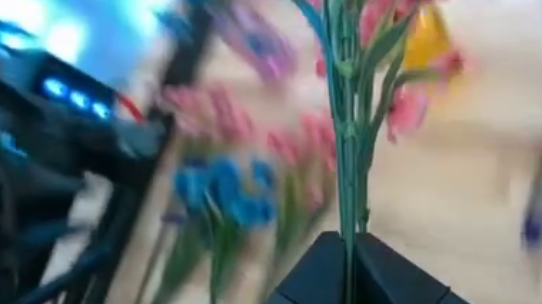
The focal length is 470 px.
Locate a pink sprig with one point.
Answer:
[359, 10]

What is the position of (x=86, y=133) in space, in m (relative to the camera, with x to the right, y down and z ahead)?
(-0.253, -0.025, 0.666)

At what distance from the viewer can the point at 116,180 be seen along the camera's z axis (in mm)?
734

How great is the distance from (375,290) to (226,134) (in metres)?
0.599

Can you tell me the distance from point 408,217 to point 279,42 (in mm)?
327

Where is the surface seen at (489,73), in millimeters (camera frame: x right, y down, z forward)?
(236, -85, 484)

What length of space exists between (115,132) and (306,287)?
0.677 metres

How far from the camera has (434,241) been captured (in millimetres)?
452

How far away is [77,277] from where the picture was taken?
2.297ft

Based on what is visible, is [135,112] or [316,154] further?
[135,112]

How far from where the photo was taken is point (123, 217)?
737mm

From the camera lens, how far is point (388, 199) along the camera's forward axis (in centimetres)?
50.1

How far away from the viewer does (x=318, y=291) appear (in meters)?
0.072

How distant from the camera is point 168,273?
663 millimetres

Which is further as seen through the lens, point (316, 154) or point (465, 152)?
point (316, 154)

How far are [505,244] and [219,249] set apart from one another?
0.353 metres

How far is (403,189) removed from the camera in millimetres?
494

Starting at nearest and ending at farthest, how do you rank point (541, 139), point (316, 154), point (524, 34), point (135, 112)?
point (541, 139), point (524, 34), point (316, 154), point (135, 112)
